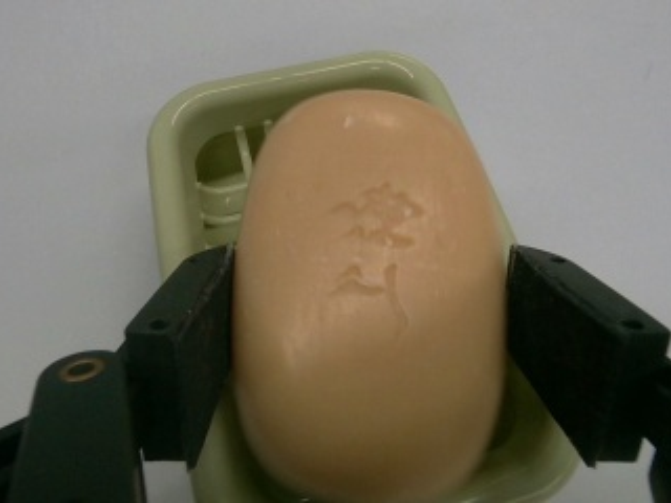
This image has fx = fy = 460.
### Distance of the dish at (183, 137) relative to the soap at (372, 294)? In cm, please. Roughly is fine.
8 centimetres

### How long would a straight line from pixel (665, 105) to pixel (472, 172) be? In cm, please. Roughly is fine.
13 centimetres

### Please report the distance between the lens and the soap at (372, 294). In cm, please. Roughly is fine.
8 centimetres

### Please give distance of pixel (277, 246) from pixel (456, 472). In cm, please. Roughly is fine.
5 centimetres

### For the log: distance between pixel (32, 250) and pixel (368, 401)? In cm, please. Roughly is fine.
12 centimetres

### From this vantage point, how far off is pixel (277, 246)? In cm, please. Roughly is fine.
8 centimetres

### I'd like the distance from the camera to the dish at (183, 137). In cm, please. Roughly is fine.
12 centimetres

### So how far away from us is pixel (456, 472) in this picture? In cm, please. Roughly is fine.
8 centimetres

